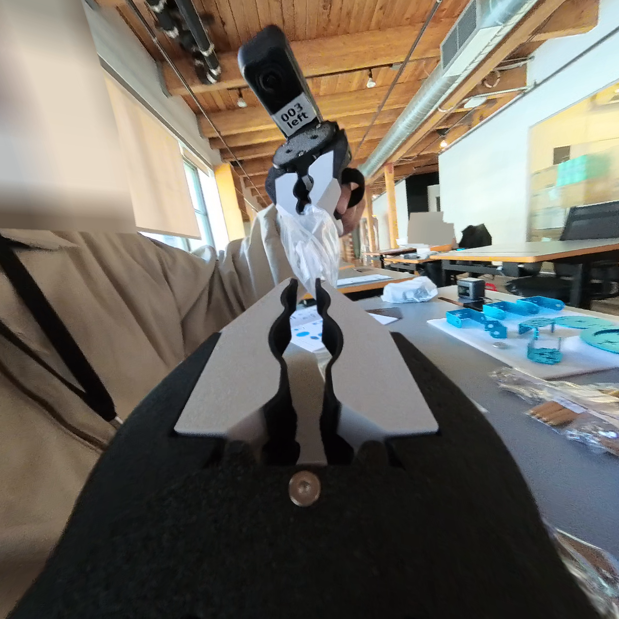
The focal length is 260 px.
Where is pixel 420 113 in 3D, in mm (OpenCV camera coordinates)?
(1704, -3000, 3984)

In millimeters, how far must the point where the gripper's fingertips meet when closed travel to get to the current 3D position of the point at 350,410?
95

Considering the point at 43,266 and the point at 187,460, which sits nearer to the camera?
the point at 187,460

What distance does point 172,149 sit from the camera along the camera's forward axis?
3.339 meters

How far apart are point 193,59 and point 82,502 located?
416.6 cm

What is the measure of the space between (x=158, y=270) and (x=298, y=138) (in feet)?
0.856

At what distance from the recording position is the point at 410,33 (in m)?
3.133

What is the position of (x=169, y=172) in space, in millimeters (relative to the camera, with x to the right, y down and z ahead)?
(-1712, -1668, 3166)

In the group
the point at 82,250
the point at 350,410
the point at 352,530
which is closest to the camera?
the point at 352,530

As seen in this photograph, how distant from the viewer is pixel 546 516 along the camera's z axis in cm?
19.8

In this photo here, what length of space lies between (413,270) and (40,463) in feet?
11.241

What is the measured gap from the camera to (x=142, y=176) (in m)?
2.609

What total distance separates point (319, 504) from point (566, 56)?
6.084 metres

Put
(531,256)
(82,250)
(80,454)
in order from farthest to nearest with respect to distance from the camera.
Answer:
(531,256) → (82,250) → (80,454)

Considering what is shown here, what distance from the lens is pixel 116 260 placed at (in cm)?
32.9

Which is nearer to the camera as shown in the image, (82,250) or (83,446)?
(83,446)

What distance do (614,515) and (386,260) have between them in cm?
410.1

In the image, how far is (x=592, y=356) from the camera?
0.389 meters

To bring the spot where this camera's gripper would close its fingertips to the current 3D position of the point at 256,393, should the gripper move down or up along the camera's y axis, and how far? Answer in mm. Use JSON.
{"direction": "down", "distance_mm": 39}

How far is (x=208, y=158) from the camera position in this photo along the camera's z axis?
468.0cm

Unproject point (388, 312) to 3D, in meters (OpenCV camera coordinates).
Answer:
(0.245, 0.011, 0.807)

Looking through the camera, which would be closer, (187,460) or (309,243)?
(187,460)

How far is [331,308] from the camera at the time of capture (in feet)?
0.360

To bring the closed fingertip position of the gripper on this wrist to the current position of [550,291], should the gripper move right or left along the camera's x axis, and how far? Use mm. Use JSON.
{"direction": "right", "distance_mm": 1728}

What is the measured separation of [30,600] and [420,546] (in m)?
0.062

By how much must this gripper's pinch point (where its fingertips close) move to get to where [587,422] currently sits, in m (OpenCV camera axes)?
(0.282, 0.129, 0.110)

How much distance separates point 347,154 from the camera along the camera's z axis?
0.762ft
